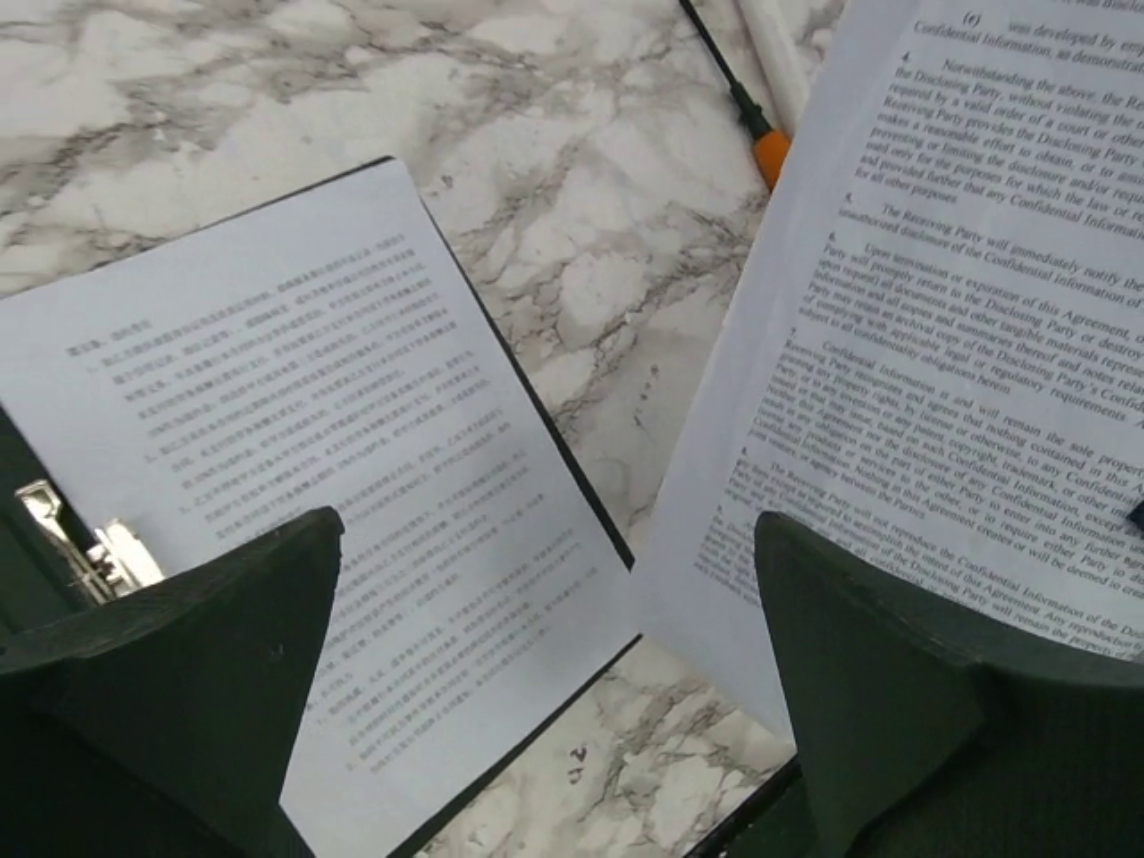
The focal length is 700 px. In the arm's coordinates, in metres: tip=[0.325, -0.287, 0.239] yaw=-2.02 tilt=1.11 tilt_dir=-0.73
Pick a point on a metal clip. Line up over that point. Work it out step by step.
Metal clip: pixel (117, 567)
Going straight down, the gripper lands at: (340, 542)
Offset right in the image ≈ -0.091 m
Offset up in the image ≈ -0.012 m
Image right, in the arm's axes = (cos(yaw), sin(yaw)) = (cos(-2.02), sin(-2.02)) = (-0.434, -0.901)
Image up, in the arm's axes = (-sin(yaw), cos(yaw)) = (0.901, -0.434)
Move = offset right × image right + offset up × image up = -0.091 × (-0.434, -0.901) + (-0.012) × (0.901, -0.434) = (0.029, 0.087) m
Goal = tip + move = (0.325, -0.287) + (0.029, 0.087) = (0.354, -0.200) m
Length of the move = √(0.029² + 0.087²) = 0.092 m
Lined up to begin with (within 0.02 m)? 0.092 ≥ 0.02, so no
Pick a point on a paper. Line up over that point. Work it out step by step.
Paper: pixel (295, 358)
Going straight down, the gripper lands at: (340, 542)
Offset right in the image ≈ -0.026 m
Offset up in the image ≈ 0.087 m
Image right, in the arm's axes = (cos(yaw), sin(yaw)) = (cos(-2.02), sin(-2.02)) = (-0.434, -0.901)
Image up, in the arm's axes = (-sin(yaw), cos(yaw)) = (0.901, -0.434)
Move = offset right × image right + offset up × image up = -0.026 × (-0.434, -0.901) + 0.087 × (0.901, -0.434) = (0.090, -0.014) m
Goal = tip + move = (0.325, -0.287) + (0.090, -0.014) = (0.415, -0.301) m
Length of the move = √(0.090² + (-0.014)²) = 0.091 m
Lined up to begin with (within 0.02 m)? 0.091 ≥ 0.02, so no
